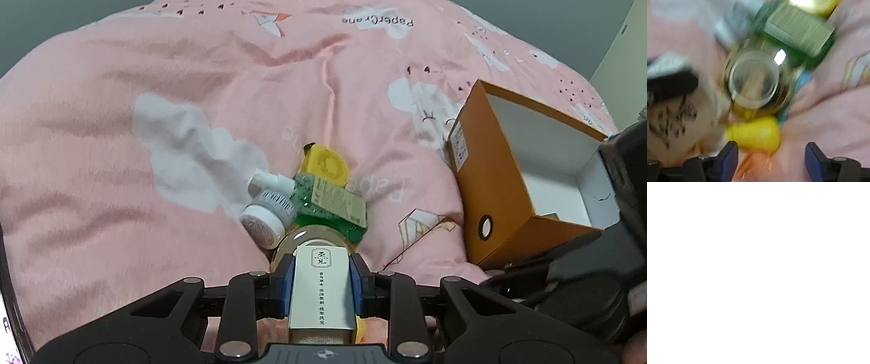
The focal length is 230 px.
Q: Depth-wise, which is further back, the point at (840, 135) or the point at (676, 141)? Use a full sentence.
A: Of the point at (840, 135) and the point at (676, 141), the camera is farther from the point at (840, 135).
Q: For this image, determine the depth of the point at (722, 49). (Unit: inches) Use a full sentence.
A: The range from the camera to the point at (722, 49) is 10.1 inches.
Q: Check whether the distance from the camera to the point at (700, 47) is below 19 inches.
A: Yes.
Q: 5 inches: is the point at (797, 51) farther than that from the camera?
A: Yes.
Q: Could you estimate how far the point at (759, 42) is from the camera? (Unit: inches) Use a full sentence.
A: The point at (759, 42) has a depth from the camera of 9.5 inches.
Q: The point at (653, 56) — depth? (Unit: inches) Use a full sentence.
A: The point at (653, 56) sits 8.9 inches from the camera.
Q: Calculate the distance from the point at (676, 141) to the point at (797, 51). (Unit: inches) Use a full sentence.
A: The distance from the point at (676, 141) to the point at (797, 51) is 5.6 inches.
